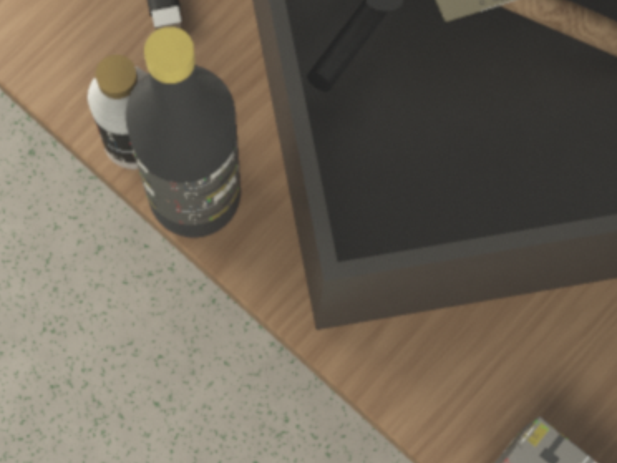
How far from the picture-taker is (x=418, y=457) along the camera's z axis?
1069mm

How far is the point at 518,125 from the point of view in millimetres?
1139

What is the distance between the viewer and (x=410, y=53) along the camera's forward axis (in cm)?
115.3

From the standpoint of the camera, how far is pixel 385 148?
113.0 centimetres

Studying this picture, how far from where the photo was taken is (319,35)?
1155 millimetres

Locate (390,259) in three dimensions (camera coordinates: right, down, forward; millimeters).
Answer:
(55, 19, 934)

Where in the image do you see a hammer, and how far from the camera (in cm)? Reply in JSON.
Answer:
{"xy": [538, 5], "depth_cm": 107.7}

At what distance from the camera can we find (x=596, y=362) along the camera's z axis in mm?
1092

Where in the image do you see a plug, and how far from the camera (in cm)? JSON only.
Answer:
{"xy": [163, 0], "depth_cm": 114.4}

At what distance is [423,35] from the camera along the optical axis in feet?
3.797

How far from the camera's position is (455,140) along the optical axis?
1134mm
